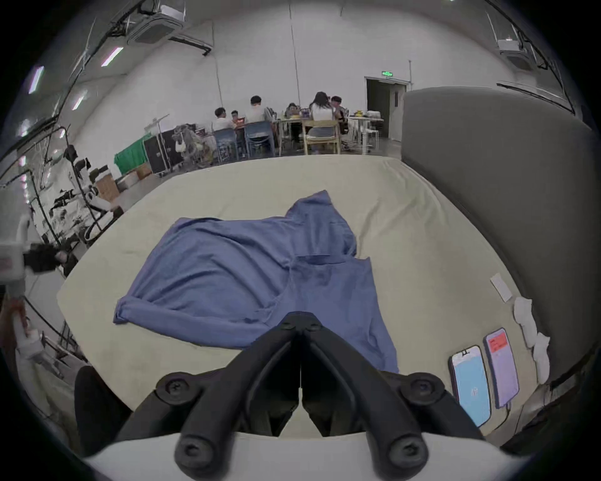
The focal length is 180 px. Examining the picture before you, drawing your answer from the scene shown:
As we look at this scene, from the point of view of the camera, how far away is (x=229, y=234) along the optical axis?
0.490 metres

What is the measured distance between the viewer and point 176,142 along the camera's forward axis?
9.020 feet

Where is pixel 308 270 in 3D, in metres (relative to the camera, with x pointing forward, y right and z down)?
(0.357, 0.016, 0.059)

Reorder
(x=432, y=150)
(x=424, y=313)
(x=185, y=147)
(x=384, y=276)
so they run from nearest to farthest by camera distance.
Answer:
(x=424, y=313), (x=384, y=276), (x=432, y=150), (x=185, y=147)

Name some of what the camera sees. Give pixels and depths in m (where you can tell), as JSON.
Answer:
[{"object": "grey headboard", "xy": [487, 183]}, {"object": "shirt", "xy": [233, 277], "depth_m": 0.377}]

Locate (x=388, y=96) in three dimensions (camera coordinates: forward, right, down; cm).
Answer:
(440.6, 310.3, -506.6)

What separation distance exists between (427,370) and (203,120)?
7.375 m

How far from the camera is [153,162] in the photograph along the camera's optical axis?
3.755m

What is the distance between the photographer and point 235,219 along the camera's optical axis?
0.578m

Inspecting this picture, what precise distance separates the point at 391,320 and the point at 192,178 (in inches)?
56.59

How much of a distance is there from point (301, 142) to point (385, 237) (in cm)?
451.3

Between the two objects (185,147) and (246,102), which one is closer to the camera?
(185,147)

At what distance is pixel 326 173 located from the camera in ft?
2.785

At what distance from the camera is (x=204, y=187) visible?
89.4 cm

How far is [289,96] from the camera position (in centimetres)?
432.0

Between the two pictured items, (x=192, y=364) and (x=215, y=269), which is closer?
(x=192, y=364)

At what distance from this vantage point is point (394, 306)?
0.291 m

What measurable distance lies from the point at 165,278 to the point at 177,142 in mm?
3851
